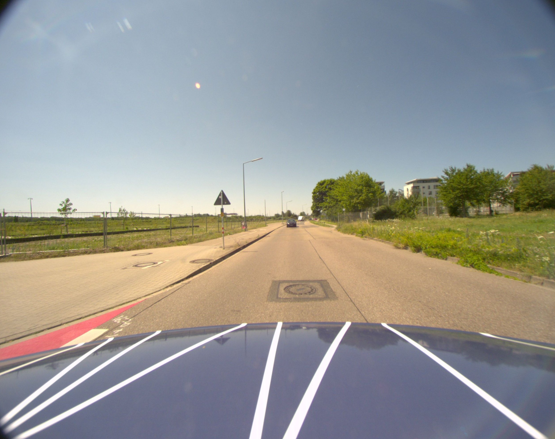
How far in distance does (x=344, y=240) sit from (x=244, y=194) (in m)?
14.7

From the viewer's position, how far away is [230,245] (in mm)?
12298

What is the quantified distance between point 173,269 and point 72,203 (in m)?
39.1

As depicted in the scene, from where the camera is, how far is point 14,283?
5755 millimetres

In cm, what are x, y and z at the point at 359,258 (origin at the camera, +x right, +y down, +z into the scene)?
(321, 152, 784)

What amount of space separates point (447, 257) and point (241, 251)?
838 cm

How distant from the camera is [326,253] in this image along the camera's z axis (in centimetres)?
899

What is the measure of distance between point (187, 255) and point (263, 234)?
11199 millimetres

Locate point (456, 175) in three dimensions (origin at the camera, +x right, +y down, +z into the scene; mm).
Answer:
(29041, -7110, 32334)

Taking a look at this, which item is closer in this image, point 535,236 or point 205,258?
point 205,258

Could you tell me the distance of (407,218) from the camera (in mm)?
26199

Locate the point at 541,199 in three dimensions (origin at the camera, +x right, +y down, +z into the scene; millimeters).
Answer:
(49239, -3743, 36990)

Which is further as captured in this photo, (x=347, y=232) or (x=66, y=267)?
(x=347, y=232)

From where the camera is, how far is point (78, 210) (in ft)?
109

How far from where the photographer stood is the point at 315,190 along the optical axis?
66.8m

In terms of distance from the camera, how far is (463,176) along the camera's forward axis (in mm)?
33717

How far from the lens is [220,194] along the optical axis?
32.0 ft

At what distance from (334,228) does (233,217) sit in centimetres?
1492

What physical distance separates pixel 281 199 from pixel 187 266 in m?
46.4

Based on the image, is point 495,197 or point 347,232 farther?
point 495,197

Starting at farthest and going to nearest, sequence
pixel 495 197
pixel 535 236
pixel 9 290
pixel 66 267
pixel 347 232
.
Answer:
pixel 495 197, pixel 347 232, pixel 535 236, pixel 66 267, pixel 9 290

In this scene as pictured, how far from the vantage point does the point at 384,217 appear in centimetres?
2669

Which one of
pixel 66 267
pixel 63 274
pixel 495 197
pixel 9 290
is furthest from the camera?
pixel 495 197
